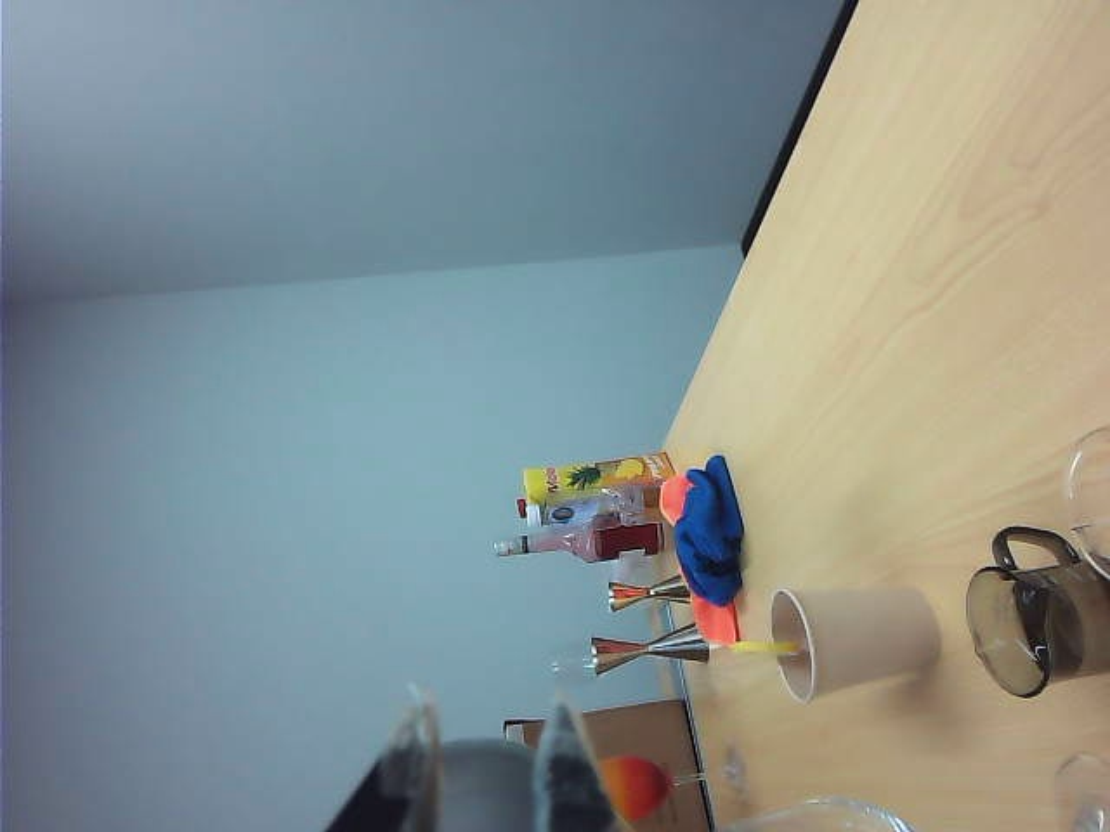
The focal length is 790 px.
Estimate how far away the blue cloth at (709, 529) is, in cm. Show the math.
Actual size ≈ 16.7 cm
Edge pixels: (709, 461), (709, 600)
Size in pixels = 600 - 461 = 139 px
Distance from the camera = focal length · actual size / size in pixels = 790 · 16.7 / 139 = 94.9 cm
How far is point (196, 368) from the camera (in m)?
2.420
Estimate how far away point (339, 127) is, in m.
2.045
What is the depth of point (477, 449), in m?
2.404
